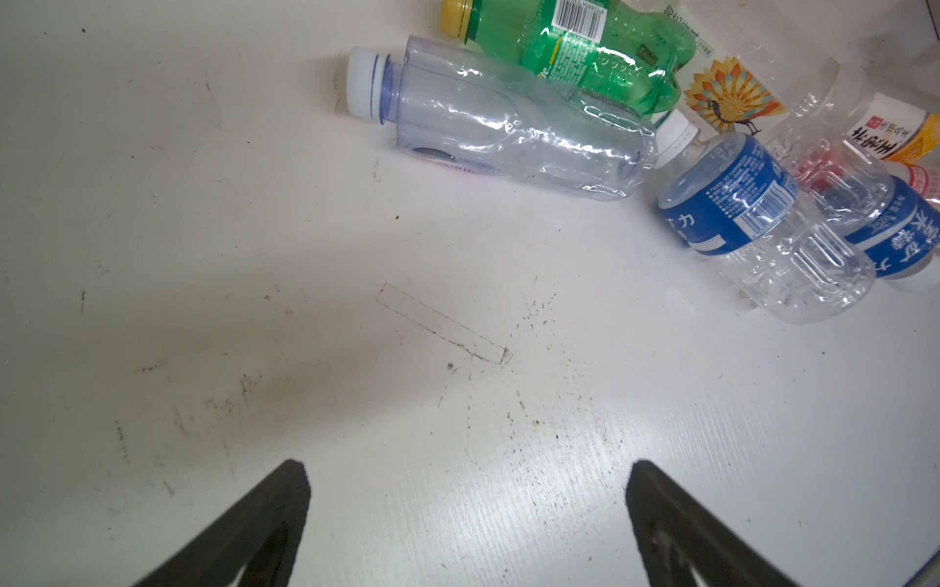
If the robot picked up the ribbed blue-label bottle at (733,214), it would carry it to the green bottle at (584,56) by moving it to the left in the frame.
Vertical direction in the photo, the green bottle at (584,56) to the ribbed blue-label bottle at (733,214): down.
